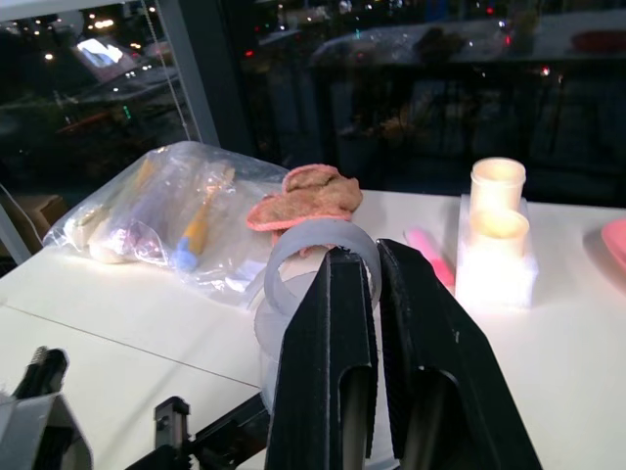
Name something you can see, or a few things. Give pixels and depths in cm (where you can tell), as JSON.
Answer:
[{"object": "pink marker", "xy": [430, 257]}, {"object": "white holder", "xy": [495, 278], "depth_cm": 39.7}, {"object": "pink dish", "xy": [616, 241]}]

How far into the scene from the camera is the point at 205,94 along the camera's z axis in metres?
1.011

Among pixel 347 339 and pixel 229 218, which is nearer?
pixel 347 339

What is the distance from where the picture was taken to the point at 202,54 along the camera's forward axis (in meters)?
0.972

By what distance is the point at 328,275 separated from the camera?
0.078m

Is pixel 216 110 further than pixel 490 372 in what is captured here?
Yes

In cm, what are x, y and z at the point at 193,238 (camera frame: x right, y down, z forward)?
(-16.6, 0.6, 55.8)

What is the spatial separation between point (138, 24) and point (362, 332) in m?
1.075

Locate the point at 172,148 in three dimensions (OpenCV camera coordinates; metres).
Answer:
(-0.257, -0.162, 0.730)

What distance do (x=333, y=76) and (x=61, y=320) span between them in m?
0.802

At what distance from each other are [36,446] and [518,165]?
47.4cm

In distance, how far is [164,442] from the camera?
0.535 ft

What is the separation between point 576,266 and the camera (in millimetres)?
448

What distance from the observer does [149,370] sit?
41.3 centimetres

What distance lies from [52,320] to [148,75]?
711 mm

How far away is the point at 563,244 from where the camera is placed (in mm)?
482

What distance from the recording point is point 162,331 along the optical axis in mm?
459

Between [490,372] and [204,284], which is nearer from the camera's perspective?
[490,372]
